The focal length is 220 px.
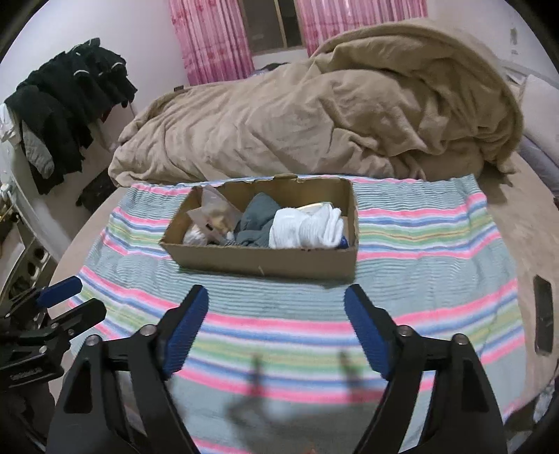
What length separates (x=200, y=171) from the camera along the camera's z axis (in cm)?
48.1

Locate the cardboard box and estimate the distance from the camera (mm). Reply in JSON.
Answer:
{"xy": [262, 260], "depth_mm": 242}

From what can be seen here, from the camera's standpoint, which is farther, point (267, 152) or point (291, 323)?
point (267, 152)

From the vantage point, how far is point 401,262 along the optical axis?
9.67 inches

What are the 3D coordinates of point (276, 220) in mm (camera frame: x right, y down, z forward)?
(0, -10, 255)

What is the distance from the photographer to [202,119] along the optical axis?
1.726 ft

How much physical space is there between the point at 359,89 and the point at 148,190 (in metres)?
0.507

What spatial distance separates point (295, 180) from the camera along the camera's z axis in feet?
0.985

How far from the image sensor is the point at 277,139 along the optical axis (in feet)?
1.269

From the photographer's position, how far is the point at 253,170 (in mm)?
437

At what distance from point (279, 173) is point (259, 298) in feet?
0.851

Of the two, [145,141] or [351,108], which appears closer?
[351,108]

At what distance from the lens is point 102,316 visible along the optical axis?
114 millimetres

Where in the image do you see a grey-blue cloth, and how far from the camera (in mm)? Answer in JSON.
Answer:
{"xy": [254, 219], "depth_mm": 295}

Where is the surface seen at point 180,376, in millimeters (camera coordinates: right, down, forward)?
(-108, 166, 182)

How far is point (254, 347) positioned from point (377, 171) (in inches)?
14.28

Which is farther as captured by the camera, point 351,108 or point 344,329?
point 351,108

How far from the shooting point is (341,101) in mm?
338

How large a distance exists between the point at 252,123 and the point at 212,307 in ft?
1.187
